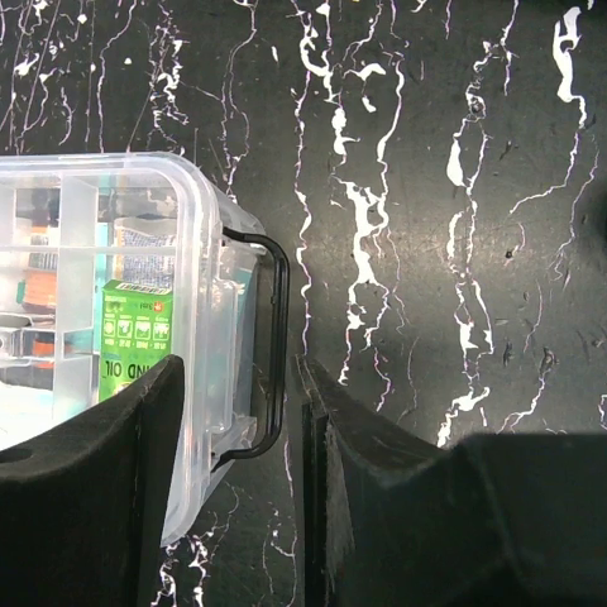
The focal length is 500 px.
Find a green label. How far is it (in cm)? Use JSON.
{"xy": [138, 312], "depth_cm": 20.0}
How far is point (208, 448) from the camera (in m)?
0.203
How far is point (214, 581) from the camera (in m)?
0.330
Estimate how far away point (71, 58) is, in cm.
34.6
